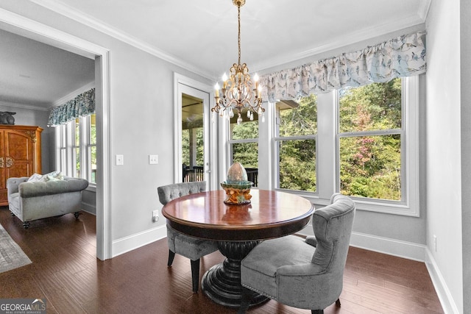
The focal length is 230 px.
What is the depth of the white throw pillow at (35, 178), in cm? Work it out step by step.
Opposite edges: (27, 180), (44, 179)
Actual span ≈ 34.6 cm
Apparent span = sqrt((44 - 27)^2 + (180 - 179)^2) = 17 px
Distance from the camera = focal length * actual span / apparent span = 230 * 34.6 / 17 = 468.1 cm
